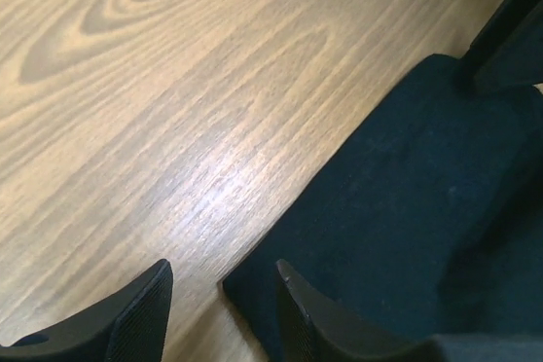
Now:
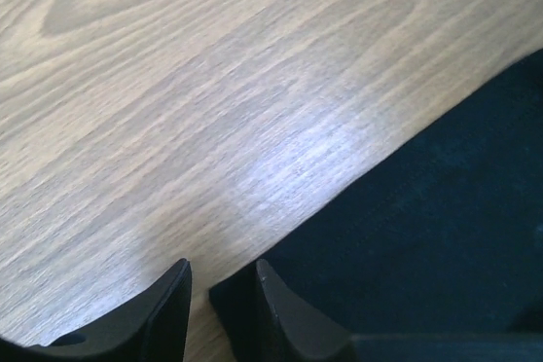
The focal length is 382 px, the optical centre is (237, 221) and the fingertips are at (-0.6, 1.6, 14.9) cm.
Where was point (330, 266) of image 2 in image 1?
[314, 244]
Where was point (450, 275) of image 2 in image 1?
[402, 235]
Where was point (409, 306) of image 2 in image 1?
[380, 264]
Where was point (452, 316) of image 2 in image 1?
[411, 266]
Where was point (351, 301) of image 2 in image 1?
[338, 269]
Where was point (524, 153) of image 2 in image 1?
[430, 136]
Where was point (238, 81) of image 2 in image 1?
[207, 106]
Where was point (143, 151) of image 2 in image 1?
[136, 175]
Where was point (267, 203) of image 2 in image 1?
[250, 205]
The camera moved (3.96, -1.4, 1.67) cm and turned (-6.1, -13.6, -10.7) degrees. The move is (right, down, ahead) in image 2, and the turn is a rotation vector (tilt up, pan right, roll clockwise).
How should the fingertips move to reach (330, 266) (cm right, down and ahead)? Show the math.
In image 1: (314, 244)
Lens distortion: small
Without the rotation = (314, 244) rotated by (6.1, 13.6, 10.7) degrees = (412, 227)
Parallax in x = 412 - 330 = 82 px
Pixels from centre = 412 - 237 = 175 px
Depth = (focal length * move right - pixels from centre * move ahead) / parallax = (382 * 3.96 - 175 * 1.67) / 82 = (1512.72 - 292.25) / 82 = 1220.47 / 82 = 14.9 cm
Right of the camera = (x - centre x) * depth / focal length = (330 - 237) * 14.9 / 382 = 3.6 cm
Down from the camera = (y - centre y) * depth / focal length = (266 - 221) * 14.9 / 382 = 1.8 cm
Offset = (right, down, depth) - fingertips = (3.6, 1.8, 14.9) - (-0.6, 1.6, 14.9) = (4.2, 0.2, 0.0) cm
Between the fingers? maybe
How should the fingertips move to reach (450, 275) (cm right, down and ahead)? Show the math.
In image 1: (402, 235)
Lens distortion: small
Without the rotation = (402, 235) rotated by (6.1, 13.6, 10.7) degrees = (521, 238)
Parallax in x = 521 - 450 = 71 px
Pixels from centre = 521 - 237 = 284 px
Depth = (focal length * move right - pixels from centre * move ahead) / parallax = (382 * 3.96 - 284 * 1.67) / 71 = (1512.72 - 474.28) / 71 = 1038.44 / 71 = 14.6 cm
Right of the camera = (x - centre x) * depth / focal length = (450 - 237) * 14.6 / 382 = 8.1 cm
Down from the camera = (y - centre y) * depth / focal length = (275 - 221) * 14.6 / 382 = 2.1 cm
Offset = (right, down, depth) - fingertips = (8.1, 2.1, 14.6) - (-0.6, 1.6, 14.9) = (8.7, 0.5, -0.3) cm
Between the fingers? no
